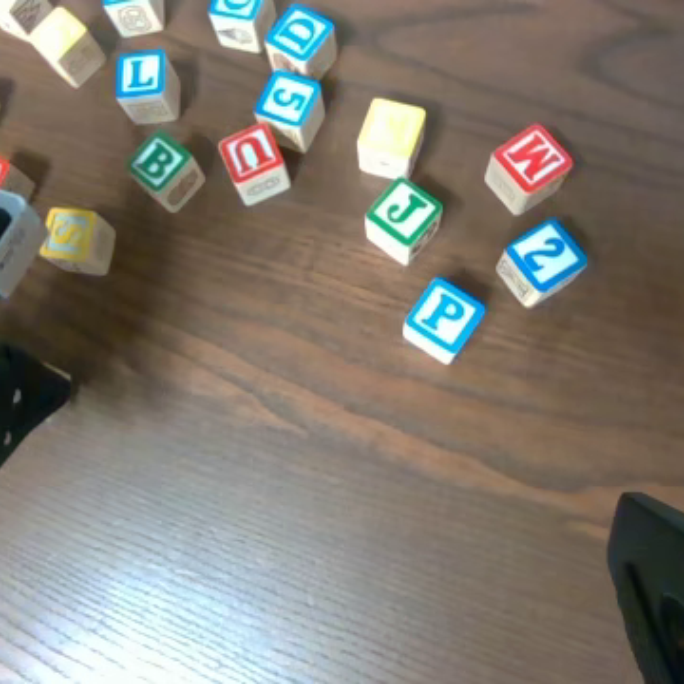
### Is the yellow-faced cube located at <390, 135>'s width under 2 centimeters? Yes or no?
No.

